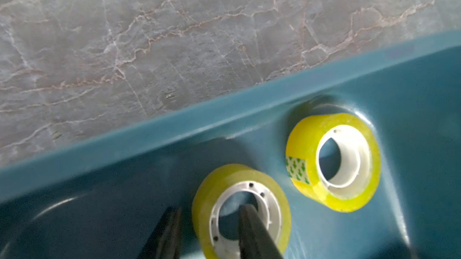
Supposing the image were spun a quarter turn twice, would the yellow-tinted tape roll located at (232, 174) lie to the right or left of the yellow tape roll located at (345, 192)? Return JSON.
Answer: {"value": "right"}
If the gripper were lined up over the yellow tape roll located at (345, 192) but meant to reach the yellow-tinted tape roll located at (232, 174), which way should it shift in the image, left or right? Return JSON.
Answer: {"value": "left"}
